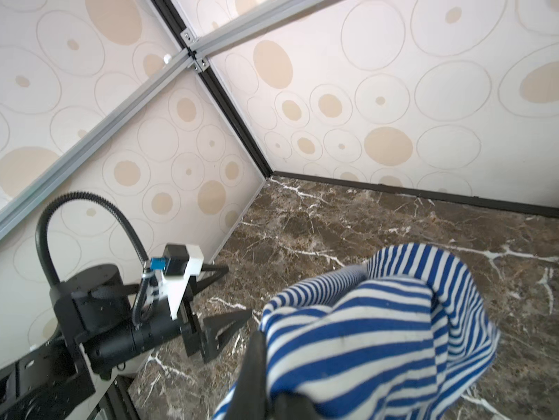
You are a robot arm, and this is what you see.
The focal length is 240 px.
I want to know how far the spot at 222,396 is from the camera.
About 47.9 cm
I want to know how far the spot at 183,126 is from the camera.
About 63.7 cm
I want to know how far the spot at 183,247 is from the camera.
About 31.1 cm
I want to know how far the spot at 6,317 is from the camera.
About 44.4 cm
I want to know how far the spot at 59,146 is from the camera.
About 45.7 cm
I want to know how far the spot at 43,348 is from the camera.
About 27.2 cm
